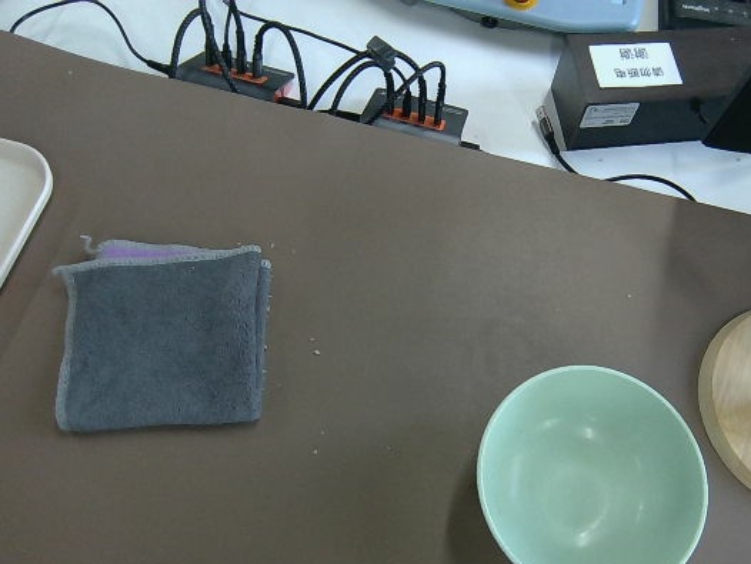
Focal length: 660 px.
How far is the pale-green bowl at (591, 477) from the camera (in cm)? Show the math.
Physical span ≈ 13.2 cm
Edges: (514, 562), (670, 406)
Span in the image = √((670 − 514)² + (562 − 406)²) = 221 px
Depth = focal length × physical span / span in the image = 660 × 13.2 / 221 = 39.4 cm
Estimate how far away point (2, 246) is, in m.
0.45
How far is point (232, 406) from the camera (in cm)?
41.6
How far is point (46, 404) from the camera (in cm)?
41.8
